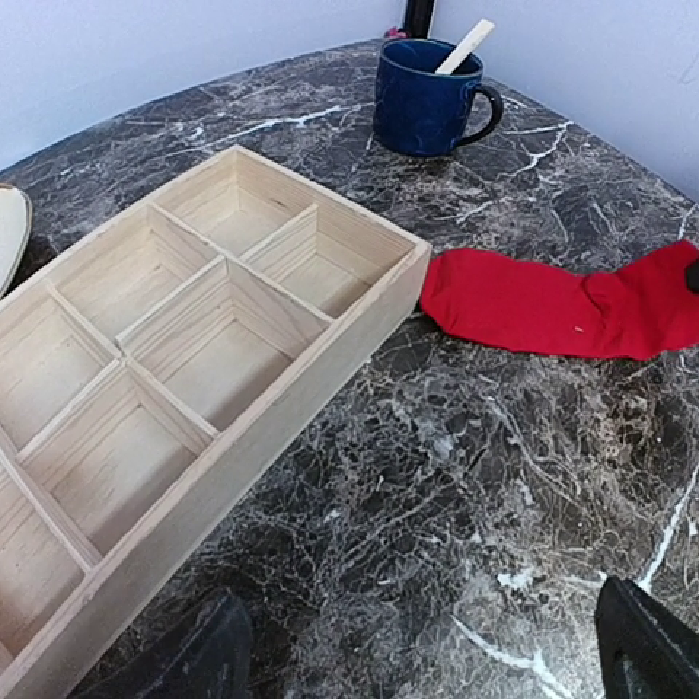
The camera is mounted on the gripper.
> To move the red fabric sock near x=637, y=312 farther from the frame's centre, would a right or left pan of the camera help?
left
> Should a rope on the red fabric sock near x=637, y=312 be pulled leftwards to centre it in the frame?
yes
